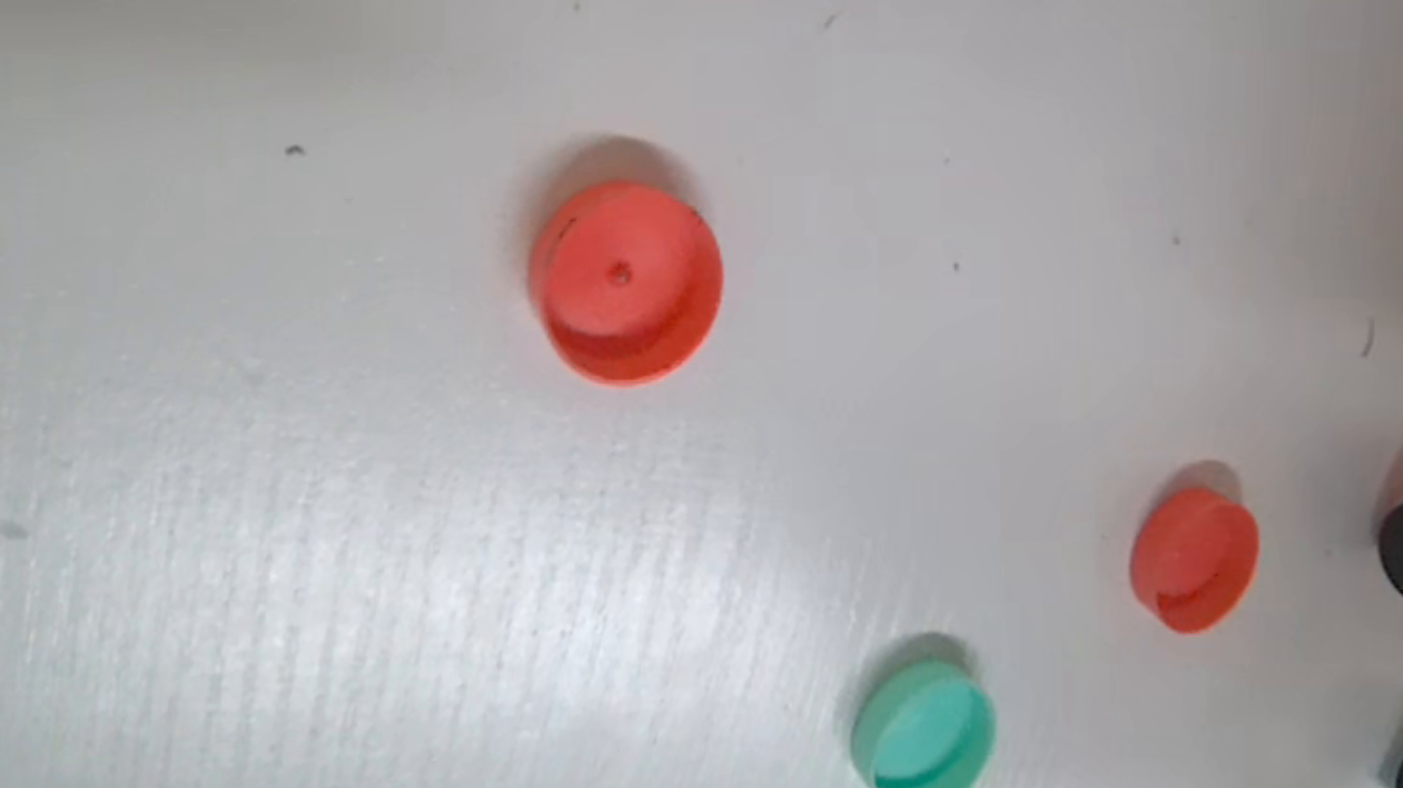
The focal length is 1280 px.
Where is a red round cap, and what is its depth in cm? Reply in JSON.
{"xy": [619, 269], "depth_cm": 17.9}
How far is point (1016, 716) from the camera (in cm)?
24.3
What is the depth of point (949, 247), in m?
0.206
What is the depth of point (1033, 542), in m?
0.233
